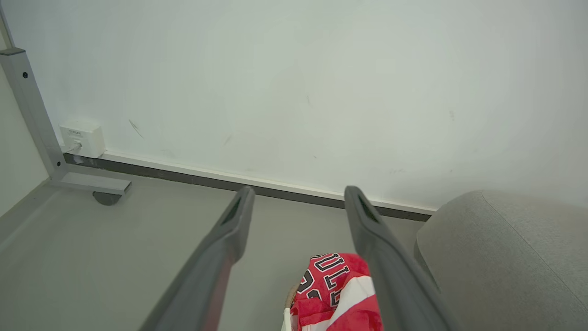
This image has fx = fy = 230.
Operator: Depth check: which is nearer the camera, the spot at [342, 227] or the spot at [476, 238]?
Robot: Between the spot at [476, 238] and the spot at [342, 227], the nearer to the camera turns out to be the spot at [476, 238].
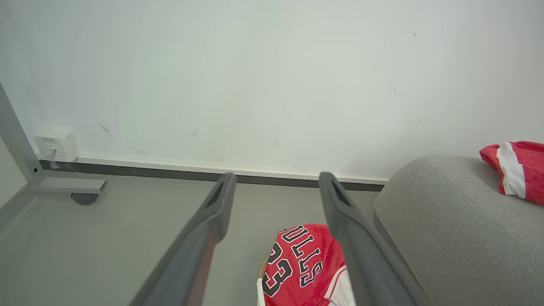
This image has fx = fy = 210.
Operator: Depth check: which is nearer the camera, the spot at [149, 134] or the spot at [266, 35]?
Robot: Between the spot at [266, 35] and the spot at [149, 134], the nearer to the camera turns out to be the spot at [266, 35].
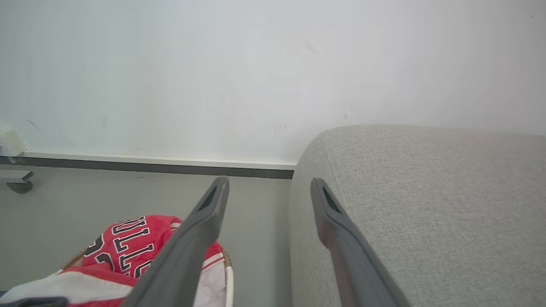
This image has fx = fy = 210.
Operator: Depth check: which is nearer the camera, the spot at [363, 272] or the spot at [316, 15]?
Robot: Between the spot at [316, 15] and the spot at [363, 272], the nearer to the camera turns out to be the spot at [363, 272].
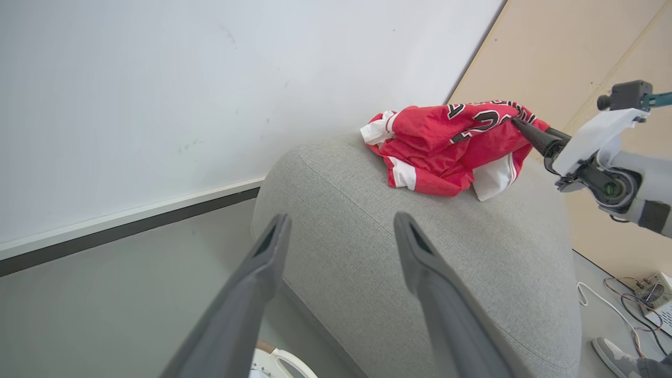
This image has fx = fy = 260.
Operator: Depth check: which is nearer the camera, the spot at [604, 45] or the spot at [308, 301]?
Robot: Between the spot at [308, 301] and the spot at [604, 45], the nearer to the camera turns out to be the spot at [308, 301].
